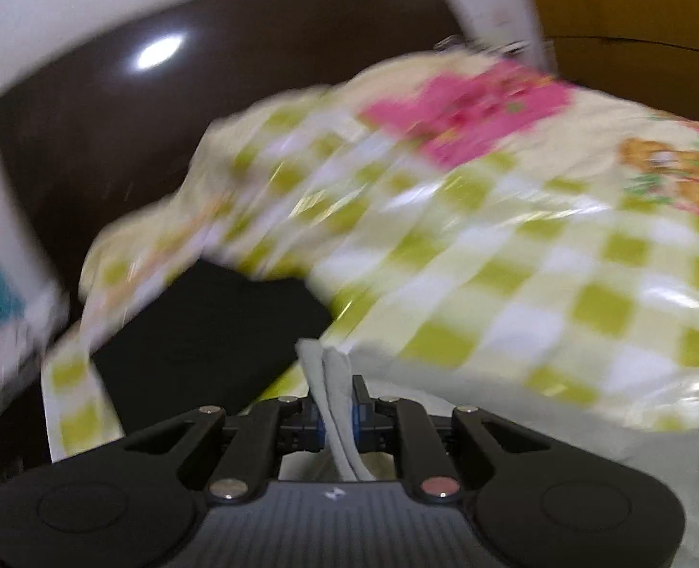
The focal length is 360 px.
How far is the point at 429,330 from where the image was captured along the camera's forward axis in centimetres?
31.0

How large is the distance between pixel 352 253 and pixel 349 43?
2.466 ft

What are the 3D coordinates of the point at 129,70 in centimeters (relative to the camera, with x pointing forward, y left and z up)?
(58.9, 48.6, 49.1)

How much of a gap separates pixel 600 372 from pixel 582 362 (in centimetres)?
1.8

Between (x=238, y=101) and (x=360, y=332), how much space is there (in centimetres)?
66.3

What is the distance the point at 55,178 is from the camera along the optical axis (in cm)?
56.0

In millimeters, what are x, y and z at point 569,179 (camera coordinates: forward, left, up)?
(445, -326, 157)

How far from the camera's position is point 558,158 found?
0.541 meters

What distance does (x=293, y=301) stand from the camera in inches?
14.58

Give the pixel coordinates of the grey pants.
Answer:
[331, 379]

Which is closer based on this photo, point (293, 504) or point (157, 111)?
point (293, 504)

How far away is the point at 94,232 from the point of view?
2.075 feet

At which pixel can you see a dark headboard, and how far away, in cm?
[97,118], 58.1 cm

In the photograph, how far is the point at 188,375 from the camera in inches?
12.52

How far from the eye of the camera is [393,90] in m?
0.712

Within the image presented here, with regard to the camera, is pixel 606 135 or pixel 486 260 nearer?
pixel 486 260

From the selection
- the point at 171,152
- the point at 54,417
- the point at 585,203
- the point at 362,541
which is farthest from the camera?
the point at 171,152

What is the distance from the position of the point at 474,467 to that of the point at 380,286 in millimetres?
311

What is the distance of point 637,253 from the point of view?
0.296m
